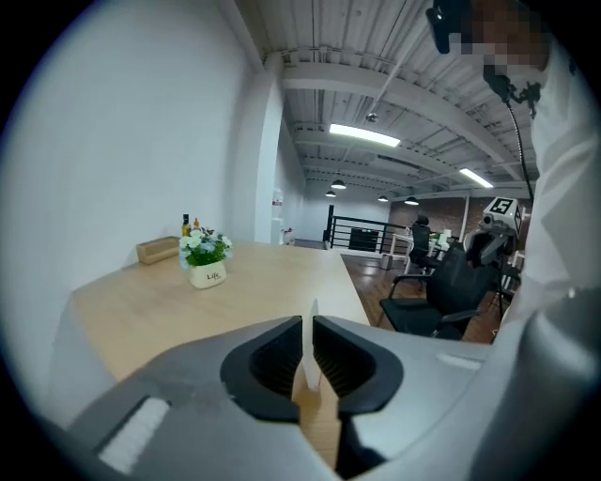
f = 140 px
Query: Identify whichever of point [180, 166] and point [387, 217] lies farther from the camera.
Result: point [387, 217]
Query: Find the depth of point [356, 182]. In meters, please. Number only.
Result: 4.30
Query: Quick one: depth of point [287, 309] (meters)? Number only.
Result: 0.36
